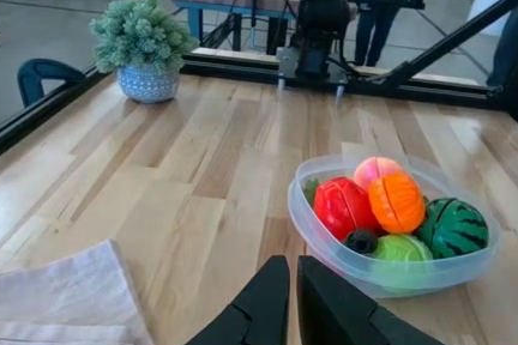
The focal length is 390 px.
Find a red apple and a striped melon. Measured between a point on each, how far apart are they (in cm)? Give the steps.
Red apple: at (342, 207), depth ≈ 33.9 cm
Striped melon: at (456, 224), depth ≈ 31.2 cm
Offset in the image plane ≈ 8.8 cm
Depth offset = 33.9 − 31.2 = 2.7 cm
Distance = √(offset in the image plane² + depth offset²) = √(8.8² + 2.7²) = 9.2 cm
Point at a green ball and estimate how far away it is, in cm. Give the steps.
Location: (398, 248)
Opposite edges: (377, 248), (427, 248)
Size in pixels = 427 − 377 = 50 px
Physical size ≈ 4.0 cm
Depth = focal length × physical size ÷ size in pixels = 390 × 4.0 ÷ 50 = 31.2 cm
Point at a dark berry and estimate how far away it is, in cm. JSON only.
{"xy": [361, 242], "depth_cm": 31.6}
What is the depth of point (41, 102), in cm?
55.5
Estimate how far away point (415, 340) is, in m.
0.061
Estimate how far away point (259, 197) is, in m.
0.431
